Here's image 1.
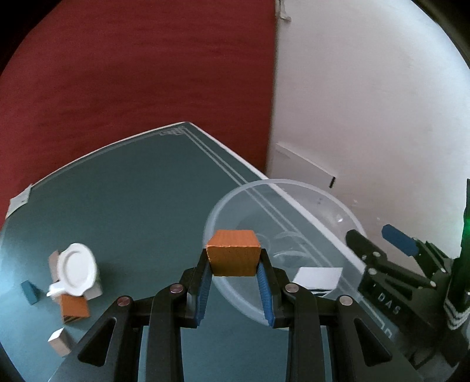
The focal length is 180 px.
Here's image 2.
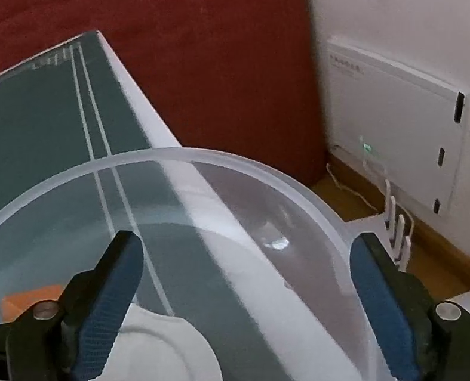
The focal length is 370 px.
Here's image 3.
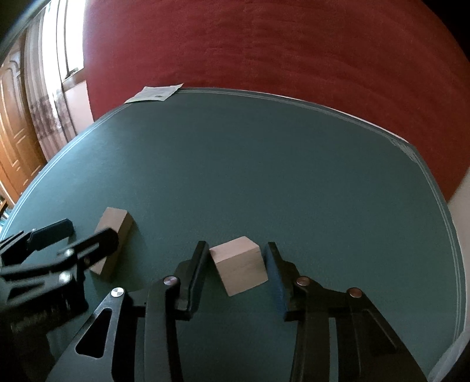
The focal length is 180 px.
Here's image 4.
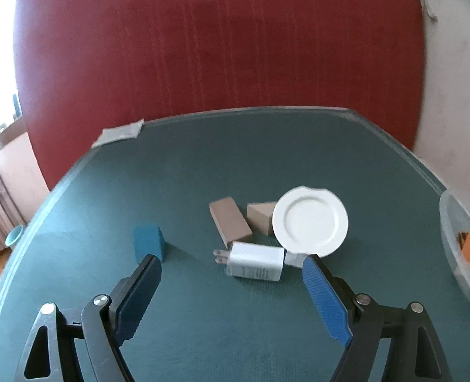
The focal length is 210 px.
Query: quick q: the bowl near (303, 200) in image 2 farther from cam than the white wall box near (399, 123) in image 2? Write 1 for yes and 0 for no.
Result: 0
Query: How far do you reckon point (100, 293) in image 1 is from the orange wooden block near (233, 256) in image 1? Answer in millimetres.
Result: ~194 mm
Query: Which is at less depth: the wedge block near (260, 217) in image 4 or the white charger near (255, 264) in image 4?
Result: The white charger is closest.
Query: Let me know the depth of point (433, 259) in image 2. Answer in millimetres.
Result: Maybe 901 mm.
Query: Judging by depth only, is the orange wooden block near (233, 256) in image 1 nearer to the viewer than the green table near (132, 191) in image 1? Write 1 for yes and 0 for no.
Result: 1
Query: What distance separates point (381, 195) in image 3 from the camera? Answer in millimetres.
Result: Roughly 186 mm.
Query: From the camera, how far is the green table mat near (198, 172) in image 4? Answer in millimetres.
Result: 309 mm from the camera.
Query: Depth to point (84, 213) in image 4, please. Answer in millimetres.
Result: It's about 253 mm away.
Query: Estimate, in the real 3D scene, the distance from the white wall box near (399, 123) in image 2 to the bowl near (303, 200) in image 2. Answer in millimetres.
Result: I'd say 711 mm.
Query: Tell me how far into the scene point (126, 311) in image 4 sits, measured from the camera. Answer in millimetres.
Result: 64 mm or so.
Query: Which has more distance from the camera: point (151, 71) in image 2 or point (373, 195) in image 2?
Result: Point (373, 195) in image 2 is farther.
